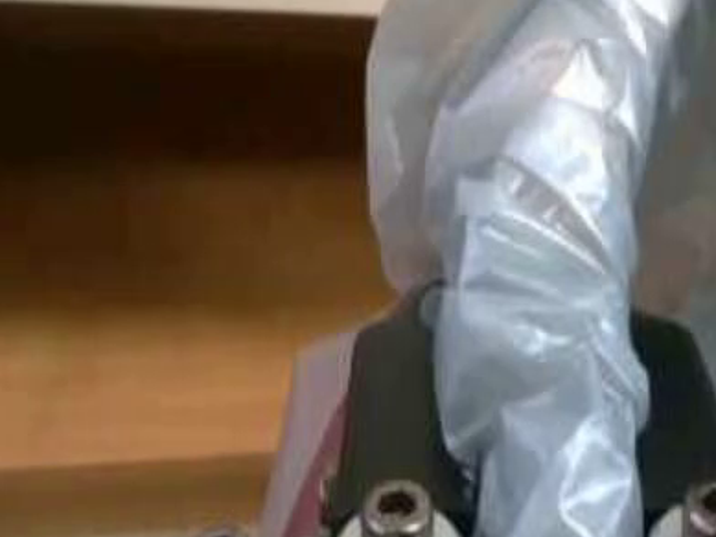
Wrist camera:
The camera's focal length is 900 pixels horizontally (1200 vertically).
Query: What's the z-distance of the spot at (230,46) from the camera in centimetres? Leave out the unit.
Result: 70.3
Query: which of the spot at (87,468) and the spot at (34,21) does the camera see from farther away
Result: spot at (34,21)
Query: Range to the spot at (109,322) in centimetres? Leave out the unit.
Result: 52.6
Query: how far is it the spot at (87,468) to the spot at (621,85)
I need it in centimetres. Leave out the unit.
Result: 42.1
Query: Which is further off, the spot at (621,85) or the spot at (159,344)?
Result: spot at (159,344)
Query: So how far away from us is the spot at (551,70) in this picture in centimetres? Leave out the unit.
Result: 10.0
